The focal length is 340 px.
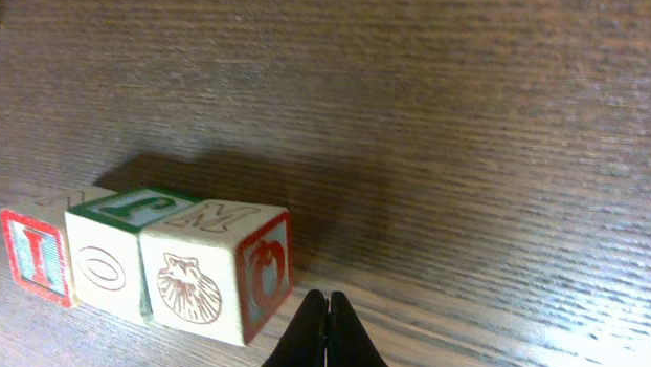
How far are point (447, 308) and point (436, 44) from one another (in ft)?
0.235

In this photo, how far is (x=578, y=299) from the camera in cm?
8.4

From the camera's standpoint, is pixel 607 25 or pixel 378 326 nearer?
pixel 607 25

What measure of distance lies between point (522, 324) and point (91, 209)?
132 millimetres

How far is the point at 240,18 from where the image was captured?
0.098 metres

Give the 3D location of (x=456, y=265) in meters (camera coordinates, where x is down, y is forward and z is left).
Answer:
(0.023, 0.093, -0.036)

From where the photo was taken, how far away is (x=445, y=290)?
0.096 metres

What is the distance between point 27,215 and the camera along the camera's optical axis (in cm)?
11.1

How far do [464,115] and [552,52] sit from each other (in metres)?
0.022

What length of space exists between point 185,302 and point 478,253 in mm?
81

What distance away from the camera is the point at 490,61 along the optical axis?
3.12 inches

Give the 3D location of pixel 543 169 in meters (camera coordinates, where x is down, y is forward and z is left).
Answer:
(-0.003, 0.080, -0.052)

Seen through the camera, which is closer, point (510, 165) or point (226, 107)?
point (510, 165)

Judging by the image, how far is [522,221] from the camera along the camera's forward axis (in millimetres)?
85

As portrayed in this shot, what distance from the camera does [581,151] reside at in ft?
0.252

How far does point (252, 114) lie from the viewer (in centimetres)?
10.4

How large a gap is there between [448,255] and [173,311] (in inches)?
3.14

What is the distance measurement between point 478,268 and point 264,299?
60 mm

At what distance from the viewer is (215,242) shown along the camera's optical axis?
0.286 feet

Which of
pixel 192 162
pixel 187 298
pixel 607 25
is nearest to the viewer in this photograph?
pixel 607 25

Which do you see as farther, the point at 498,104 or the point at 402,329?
the point at 402,329

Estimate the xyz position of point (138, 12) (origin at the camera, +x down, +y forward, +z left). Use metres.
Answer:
(-0.056, 0.110, 0.061)

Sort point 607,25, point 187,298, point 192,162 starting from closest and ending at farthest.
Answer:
1. point 607,25
2. point 187,298
3. point 192,162
